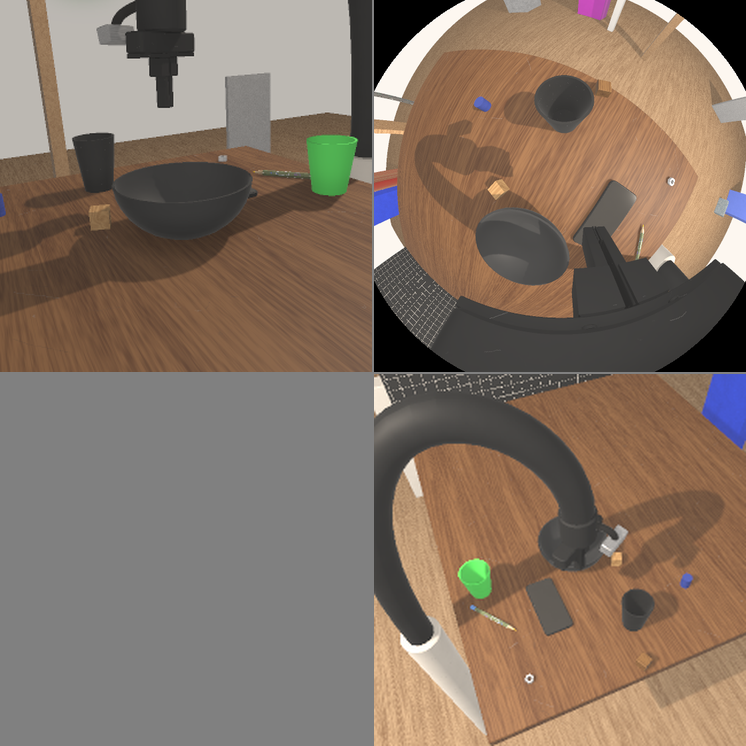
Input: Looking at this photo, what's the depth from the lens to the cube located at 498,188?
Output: approximately 209 millimetres
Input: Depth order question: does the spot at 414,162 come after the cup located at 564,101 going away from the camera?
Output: yep
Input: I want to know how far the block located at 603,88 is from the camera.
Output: approximately 172 millimetres
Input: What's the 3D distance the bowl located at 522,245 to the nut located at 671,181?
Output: approximately 364 millimetres
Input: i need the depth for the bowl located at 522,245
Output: approximately 252 millimetres
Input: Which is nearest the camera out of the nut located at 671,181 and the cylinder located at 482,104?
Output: the cylinder
